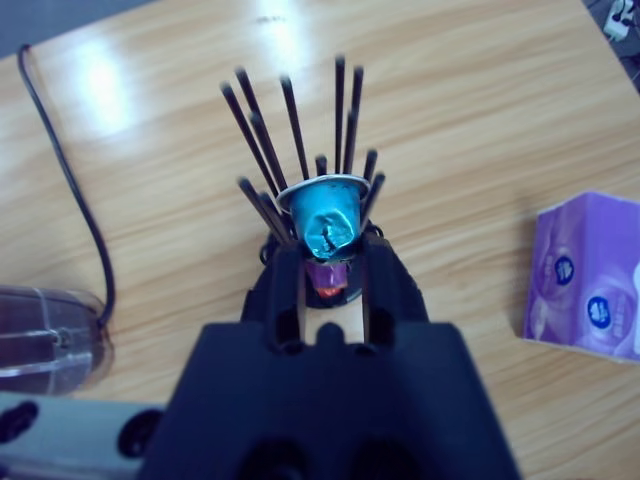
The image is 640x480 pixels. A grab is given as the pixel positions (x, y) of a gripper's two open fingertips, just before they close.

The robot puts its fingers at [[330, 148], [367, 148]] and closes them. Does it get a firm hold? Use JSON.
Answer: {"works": true}

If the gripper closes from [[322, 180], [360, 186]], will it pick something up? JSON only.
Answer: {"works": false, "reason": "blocked"}

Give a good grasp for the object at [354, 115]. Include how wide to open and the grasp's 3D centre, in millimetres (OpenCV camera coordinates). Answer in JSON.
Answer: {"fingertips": [[326, 148], [371, 151]], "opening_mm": 28, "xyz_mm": [13, -66, 188]}

